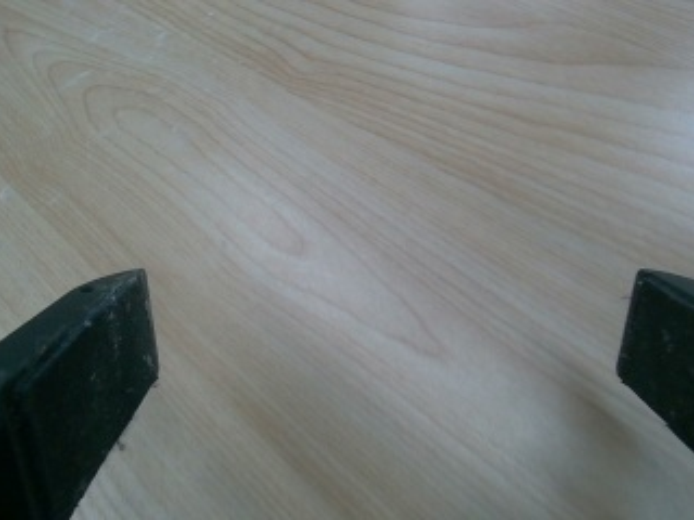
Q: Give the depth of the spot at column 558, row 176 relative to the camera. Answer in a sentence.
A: The camera sees the spot at column 558, row 176 at a depth of 0.138 m.
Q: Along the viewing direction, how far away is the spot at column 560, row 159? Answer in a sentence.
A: The distance from the camera to the spot at column 560, row 159 comes out to 0.142 m.
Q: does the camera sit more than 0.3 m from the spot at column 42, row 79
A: No.
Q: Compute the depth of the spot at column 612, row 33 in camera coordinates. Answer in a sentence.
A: From where the picture was taken, the spot at column 612, row 33 is about 0.168 m away.
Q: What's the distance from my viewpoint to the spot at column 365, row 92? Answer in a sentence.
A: The camera is separated from the spot at column 365, row 92 by 0.169 m.
